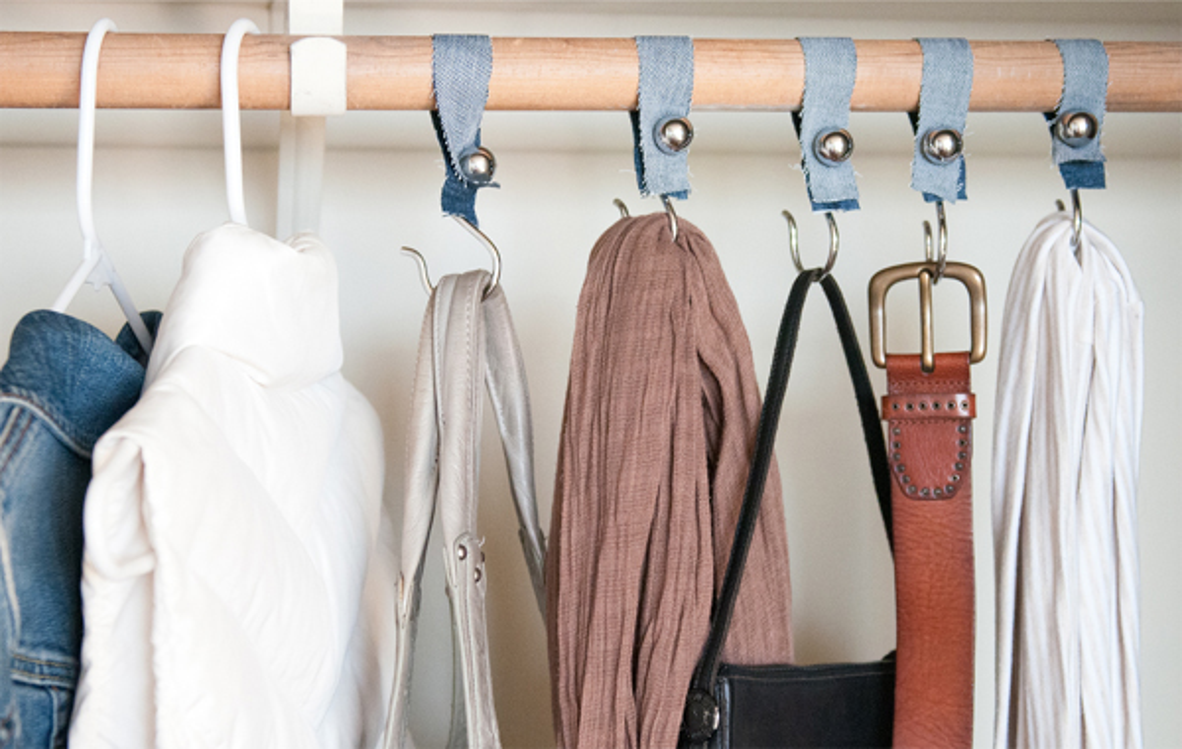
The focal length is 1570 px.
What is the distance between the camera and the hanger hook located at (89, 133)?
Approximately 66.7 centimetres.
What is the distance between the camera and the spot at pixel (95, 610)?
Approximately 57.1 centimetres.
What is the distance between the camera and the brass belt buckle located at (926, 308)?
Approximately 72.9 centimetres.
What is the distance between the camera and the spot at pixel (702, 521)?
Approximately 68.9 centimetres.
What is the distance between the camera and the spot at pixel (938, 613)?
Approximately 71.1 centimetres.
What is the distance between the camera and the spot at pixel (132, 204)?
Approximately 88.0 centimetres.
